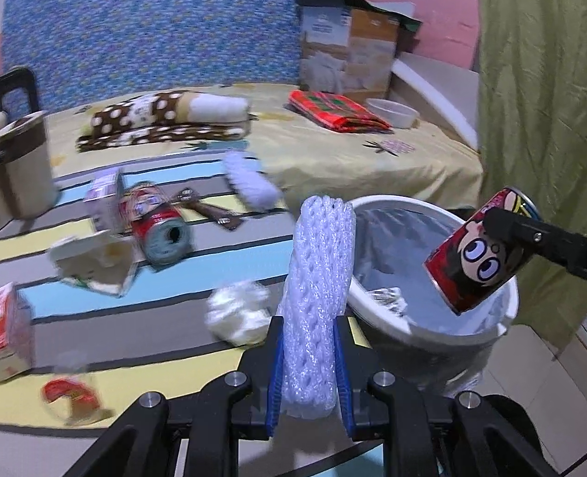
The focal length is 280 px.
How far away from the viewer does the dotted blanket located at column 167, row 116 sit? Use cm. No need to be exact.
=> 66 centimetres
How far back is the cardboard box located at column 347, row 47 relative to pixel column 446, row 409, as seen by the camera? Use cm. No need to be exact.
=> 92 centimetres
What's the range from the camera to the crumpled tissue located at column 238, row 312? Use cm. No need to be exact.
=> 18 centimetres
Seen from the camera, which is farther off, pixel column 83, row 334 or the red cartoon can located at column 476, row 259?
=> pixel column 83, row 334
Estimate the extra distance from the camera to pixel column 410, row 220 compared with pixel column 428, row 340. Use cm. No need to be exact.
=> 19 centimetres
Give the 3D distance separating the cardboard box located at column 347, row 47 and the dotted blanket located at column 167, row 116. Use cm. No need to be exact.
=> 80 centimetres
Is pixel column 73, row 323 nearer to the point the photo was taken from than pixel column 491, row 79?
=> yes
